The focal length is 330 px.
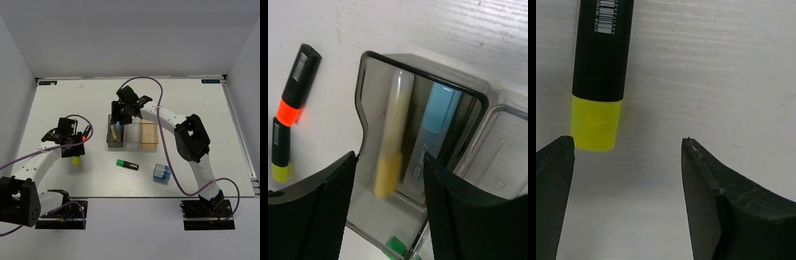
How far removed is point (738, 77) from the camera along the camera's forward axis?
0.193m

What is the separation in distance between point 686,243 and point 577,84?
0.505 feet

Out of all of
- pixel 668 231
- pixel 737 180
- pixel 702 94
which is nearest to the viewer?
pixel 737 180

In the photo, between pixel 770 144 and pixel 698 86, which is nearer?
pixel 698 86

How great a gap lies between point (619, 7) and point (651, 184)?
12.0 cm

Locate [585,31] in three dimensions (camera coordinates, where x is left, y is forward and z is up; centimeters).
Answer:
(3.9, 15.5, 4.8)

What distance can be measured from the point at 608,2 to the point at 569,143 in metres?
0.068

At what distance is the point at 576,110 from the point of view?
0.174m

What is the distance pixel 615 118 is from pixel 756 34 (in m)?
0.090

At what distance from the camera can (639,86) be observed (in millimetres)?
187

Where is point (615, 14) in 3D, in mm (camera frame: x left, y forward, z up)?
(24, 153, 55)

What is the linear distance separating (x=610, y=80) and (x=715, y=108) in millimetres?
69

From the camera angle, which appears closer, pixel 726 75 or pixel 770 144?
pixel 726 75

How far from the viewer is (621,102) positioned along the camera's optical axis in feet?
0.591

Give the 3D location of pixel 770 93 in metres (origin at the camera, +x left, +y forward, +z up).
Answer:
(-0.062, 0.201, 0.022)

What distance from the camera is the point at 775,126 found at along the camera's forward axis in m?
0.213

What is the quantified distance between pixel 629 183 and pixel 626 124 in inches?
1.76

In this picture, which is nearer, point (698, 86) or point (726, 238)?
point (726, 238)

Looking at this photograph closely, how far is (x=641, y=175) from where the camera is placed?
219mm

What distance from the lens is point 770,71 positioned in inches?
7.62

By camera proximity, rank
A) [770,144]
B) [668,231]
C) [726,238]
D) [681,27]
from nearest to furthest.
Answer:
1. [726,238]
2. [681,27]
3. [770,144]
4. [668,231]

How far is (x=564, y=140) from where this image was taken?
0.135 meters

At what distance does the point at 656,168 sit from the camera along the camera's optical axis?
217mm
